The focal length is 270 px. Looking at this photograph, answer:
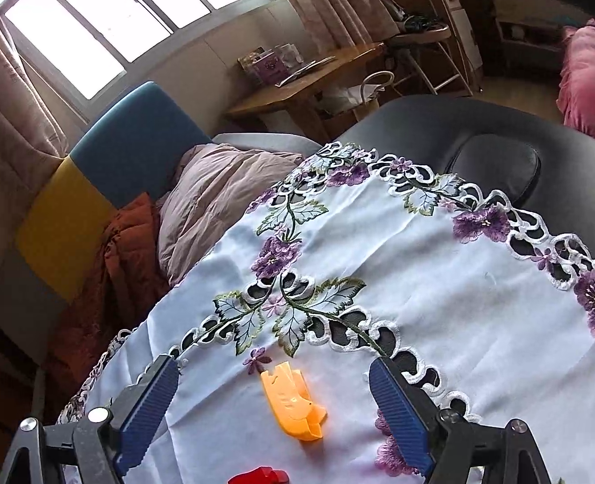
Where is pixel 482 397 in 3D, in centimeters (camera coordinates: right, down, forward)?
(12.7, 9.5, 12.9)

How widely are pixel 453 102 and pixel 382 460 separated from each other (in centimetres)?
51.3

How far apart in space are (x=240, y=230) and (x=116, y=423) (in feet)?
1.126

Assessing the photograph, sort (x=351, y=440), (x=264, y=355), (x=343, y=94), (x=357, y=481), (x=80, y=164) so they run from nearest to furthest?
(x=357, y=481) < (x=351, y=440) < (x=264, y=355) < (x=80, y=164) < (x=343, y=94)

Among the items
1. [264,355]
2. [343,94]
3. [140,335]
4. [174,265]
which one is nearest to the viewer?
[264,355]

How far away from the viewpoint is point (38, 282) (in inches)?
24.93

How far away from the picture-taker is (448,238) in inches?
8.90

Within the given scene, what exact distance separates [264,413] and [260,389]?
2.3cm

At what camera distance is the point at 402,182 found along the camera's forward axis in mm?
303

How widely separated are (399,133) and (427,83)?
127.9cm

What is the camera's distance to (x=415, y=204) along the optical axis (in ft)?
0.891

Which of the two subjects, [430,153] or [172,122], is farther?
[172,122]

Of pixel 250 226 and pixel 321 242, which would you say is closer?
pixel 321 242

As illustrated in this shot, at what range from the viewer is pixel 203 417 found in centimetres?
21.7

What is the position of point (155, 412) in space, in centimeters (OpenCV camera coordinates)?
(-5.0, 5.9, 7.4)

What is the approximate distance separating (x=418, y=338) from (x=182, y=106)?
1.205 m

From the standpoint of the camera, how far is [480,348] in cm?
15.2

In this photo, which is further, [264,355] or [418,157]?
[418,157]

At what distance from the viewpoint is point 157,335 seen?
1.095 feet

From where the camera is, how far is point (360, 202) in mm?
313

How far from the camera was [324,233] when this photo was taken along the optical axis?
12.07 inches

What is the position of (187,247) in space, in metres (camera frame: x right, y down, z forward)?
(-0.210, 0.007, 0.497)

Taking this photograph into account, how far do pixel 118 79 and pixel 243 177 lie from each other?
94.5 centimetres
